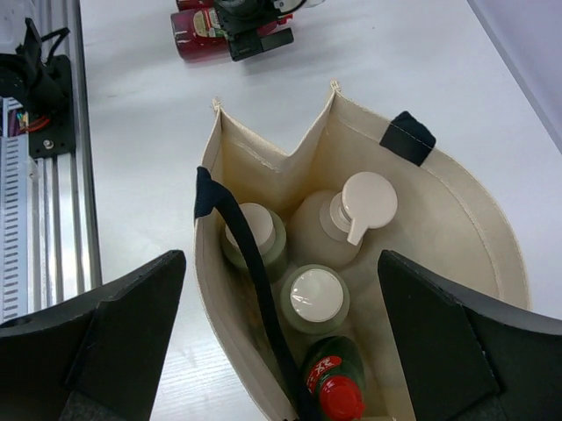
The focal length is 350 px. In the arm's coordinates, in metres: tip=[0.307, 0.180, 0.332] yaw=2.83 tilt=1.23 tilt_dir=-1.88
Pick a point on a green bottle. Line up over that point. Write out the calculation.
Green bottle: at (338, 386)
Where the gripper would land: (285, 303)
Gap right in the image ≈ 0.038 m
Gap up in the image ≈ -0.065 m
Image right, in the arm's axes = (cos(yaw), sin(yaw)) = (cos(2.83), sin(2.83)) = (-0.952, 0.307)
Image up, in the arm's axes = (-sin(yaw), cos(yaw)) = (-0.307, -0.952)
Move = gap right × image right + gap up × image up = 0.038 × (-0.952, 0.307) + (-0.065) × (-0.307, -0.952) = (-0.016, 0.074) m
Target = tip + move = (0.307, 0.180) + (-0.016, 0.074) = (0.291, 0.254) m
Distance to move = √((-0.016)² + 0.074²) = 0.076 m
Lined up before moving (within 0.02 m)? 0.076 ≥ 0.02, so no
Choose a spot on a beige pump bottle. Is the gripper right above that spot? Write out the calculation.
Beige pump bottle: at (351, 219)
Where the gripper would land: (285, 303)
Gap right in the image ≈ 0.055 m
Gap up in the image ≈ 0.061 m
Image right, in the arm's axes = (cos(yaw), sin(yaw)) = (cos(2.83), sin(2.83)) = (-0.952, 0.307)
Image up, in the arm's axes = (-sin(yaw), cos(yaw)) = (-0.307, -0.952)
Move = gap right × image right + gap up × image up = 0.055 × (-0.952, 0.307) + 0.061 × (-0.307, -0.952) = (-0.071, -0.041) m
Target = tip + move = (0.307, 0.180) + (-0.071, -0.041) = (0.236, 0.139) m
Distance to move = √((-0.071)² + (-0.041)²) = 0.082 m
Lined up (within 0.02 m)? 0.082 ≥ 0.02, so no
